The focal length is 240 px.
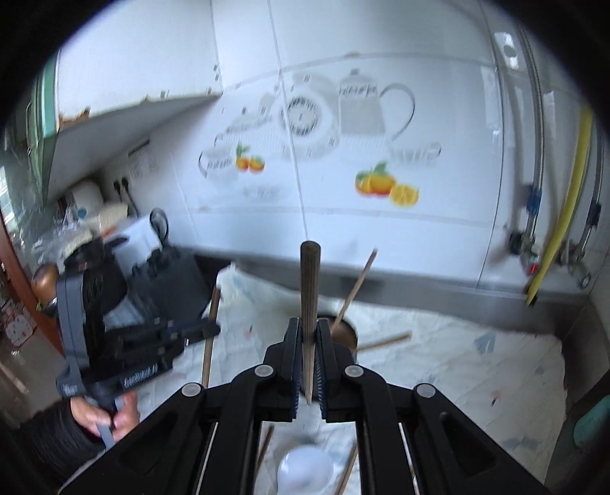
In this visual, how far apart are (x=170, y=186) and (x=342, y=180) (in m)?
0.457

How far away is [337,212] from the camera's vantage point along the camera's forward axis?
38.7 cm

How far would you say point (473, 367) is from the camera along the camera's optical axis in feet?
1.001

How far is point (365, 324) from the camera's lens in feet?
1.433

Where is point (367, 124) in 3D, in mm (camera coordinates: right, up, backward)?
(88, 199, -287)

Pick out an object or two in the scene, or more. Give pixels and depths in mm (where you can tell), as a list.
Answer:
- white spoon [305,472]
- pot [344,334]: 326 mm

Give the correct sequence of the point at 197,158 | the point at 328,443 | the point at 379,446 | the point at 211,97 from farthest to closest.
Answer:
the point at 197,158
the point at 211,97
the point at 328,443
the point at 379,446

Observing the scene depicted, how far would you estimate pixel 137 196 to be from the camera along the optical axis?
0.623 meters

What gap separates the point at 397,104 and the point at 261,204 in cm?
30.5

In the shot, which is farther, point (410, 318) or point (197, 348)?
point (197, 348)

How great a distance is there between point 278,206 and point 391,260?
0.228 metres

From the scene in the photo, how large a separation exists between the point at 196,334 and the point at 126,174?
73.3cm

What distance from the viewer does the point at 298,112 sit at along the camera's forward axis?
314mm

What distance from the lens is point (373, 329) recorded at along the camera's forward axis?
16.90 inches

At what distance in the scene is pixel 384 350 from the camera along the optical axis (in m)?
0.391

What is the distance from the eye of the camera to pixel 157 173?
519 millimetres

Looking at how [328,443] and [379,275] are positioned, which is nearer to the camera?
[328,443]

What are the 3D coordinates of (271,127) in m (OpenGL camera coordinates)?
(-0.059, 0.227, -0.344)
